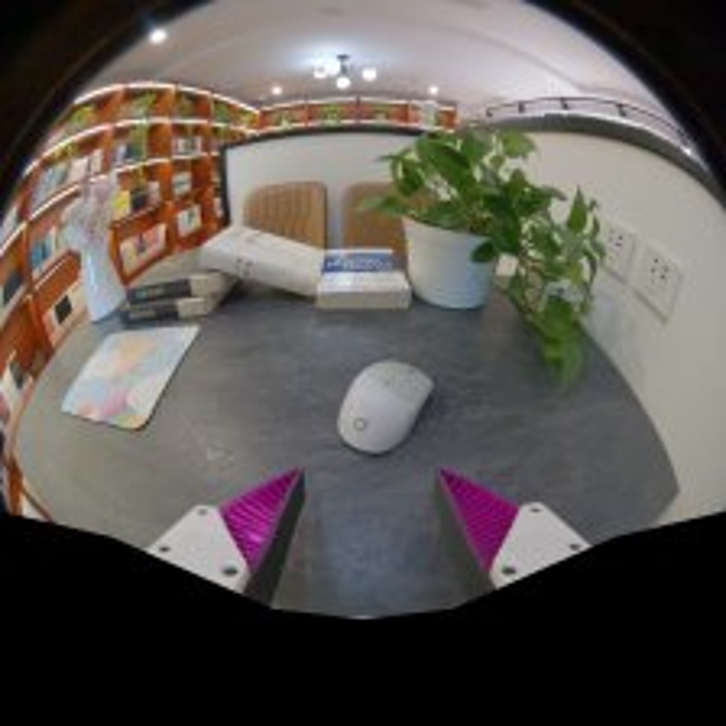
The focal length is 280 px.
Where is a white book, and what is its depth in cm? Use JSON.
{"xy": [351, 277], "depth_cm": 44.5}
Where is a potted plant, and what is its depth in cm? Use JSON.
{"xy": [461, 202], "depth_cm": 28.2}
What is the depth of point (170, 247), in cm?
195.1
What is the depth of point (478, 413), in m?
0.268
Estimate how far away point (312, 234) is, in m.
1.185
